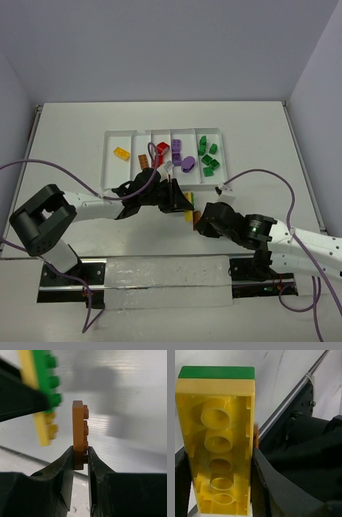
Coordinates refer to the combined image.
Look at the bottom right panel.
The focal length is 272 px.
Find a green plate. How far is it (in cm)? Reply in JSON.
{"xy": [216, 372], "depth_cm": 10.6}
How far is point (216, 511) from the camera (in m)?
0.157
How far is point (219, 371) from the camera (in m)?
0.107
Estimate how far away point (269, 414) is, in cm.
38.0
